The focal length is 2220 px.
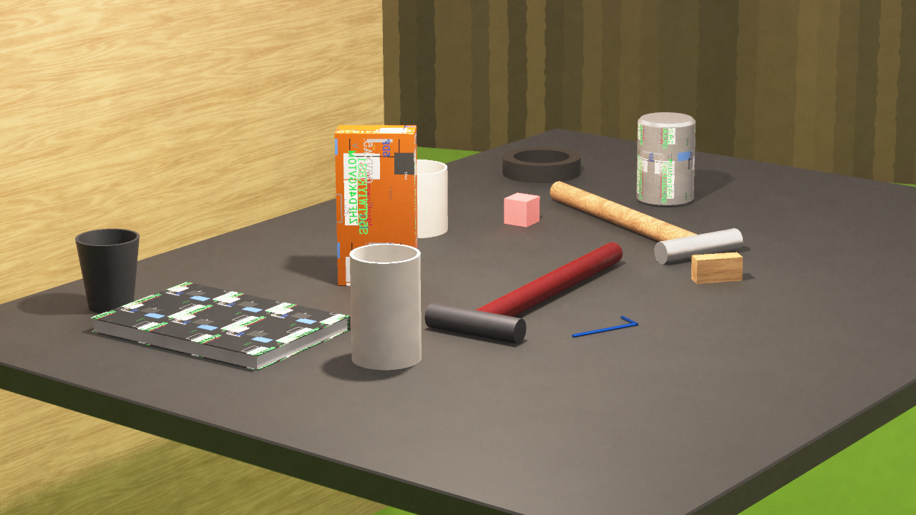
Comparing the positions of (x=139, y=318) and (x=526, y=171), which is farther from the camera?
(x=526, y=171)

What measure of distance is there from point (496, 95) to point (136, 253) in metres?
3.63

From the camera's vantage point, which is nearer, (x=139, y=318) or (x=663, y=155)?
(x=139, y=318)

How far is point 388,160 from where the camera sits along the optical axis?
8.129ft

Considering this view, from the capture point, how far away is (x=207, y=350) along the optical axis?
2.28 m

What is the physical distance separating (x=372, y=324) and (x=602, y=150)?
979 mm

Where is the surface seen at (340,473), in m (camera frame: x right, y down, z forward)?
(-0.107, 0.196, 2.008)

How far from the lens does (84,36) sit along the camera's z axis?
2959 millimetres

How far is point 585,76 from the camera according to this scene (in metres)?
5.91

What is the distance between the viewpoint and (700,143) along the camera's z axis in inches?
230.31

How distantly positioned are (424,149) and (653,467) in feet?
13.57

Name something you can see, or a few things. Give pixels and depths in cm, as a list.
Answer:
- hammer (519, 300): 240.2 cm
- cube (522, 209): 275.5 cm

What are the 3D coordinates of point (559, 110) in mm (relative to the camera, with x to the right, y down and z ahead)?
(272, -395, 5956)

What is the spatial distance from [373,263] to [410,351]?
0.337 ft

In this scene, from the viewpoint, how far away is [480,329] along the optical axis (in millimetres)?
2329

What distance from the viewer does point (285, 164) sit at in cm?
332.7

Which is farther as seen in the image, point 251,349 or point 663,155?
point 663,155

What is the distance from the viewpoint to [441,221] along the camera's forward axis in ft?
8.93
